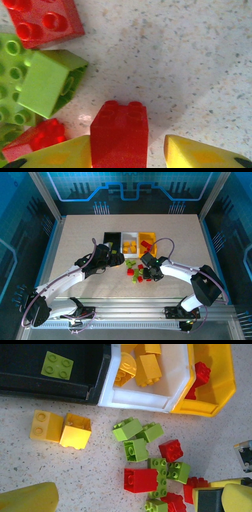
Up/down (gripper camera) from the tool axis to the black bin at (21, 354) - Up.
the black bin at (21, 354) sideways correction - Left: 0.15 m.
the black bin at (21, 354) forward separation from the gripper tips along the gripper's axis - 0.15 m.
